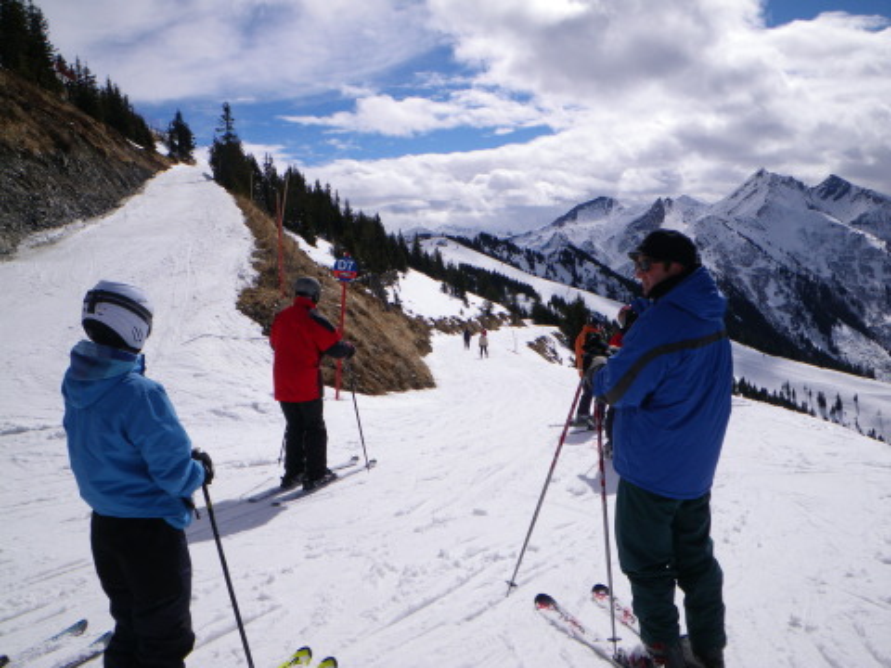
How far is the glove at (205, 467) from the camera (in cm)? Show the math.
Endpoints: (196, 448), (211, 484)
Real span ~ 13.8 cm
Span in the image = sqrt((211 - 196)**2 + (484 - 448)**2) = 39 px
Focal length ~ 720 px
Depth = focal length * real span / span in the image = 720 * 13.8 / 39 = 254.8 cm
